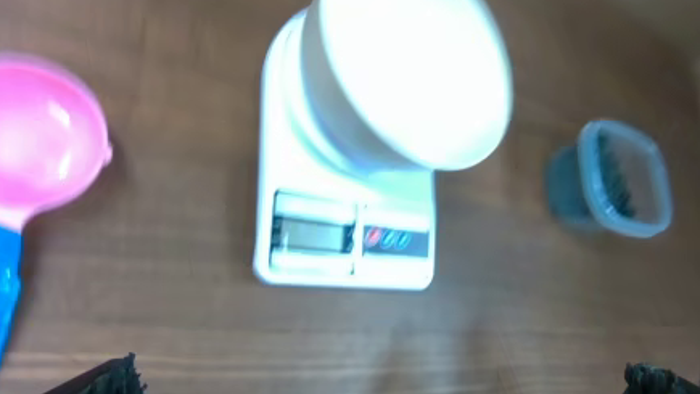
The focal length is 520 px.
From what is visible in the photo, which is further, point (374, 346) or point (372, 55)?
point (374, 346)

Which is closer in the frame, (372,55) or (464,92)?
(372,55)

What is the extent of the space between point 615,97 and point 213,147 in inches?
23.88

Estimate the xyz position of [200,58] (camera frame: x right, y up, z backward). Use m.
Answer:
(-0.103, 0.096, -0.374)

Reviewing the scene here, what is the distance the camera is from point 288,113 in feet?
1.216

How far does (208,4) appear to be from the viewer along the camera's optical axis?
1.274ft

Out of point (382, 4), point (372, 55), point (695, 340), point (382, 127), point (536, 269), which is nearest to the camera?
point (382, 127)

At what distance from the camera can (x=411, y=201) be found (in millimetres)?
422

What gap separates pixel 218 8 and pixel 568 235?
43.0 centimetres

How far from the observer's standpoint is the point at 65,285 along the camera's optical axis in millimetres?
296

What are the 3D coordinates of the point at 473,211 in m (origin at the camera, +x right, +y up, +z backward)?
(0.119, -0.014, -0.494)

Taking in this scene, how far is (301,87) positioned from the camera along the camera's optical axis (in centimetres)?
35.1

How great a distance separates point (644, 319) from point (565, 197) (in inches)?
8.97

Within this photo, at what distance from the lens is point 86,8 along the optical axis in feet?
1.115

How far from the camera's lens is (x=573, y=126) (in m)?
0.637

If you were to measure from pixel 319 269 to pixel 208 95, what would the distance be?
14.3cm

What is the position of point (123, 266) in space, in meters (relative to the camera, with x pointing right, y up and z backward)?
(-0.131, -0.040, -0.315)

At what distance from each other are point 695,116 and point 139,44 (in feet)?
3.061

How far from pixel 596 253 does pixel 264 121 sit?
436 mm

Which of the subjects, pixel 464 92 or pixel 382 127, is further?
pixel 464 92

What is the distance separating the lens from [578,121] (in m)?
0.648

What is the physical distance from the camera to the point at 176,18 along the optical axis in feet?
1.221

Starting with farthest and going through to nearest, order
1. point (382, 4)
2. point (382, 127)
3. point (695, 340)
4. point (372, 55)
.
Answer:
point (695, 340)
point (382, 4)
point (372, 55)
point (382, 127)
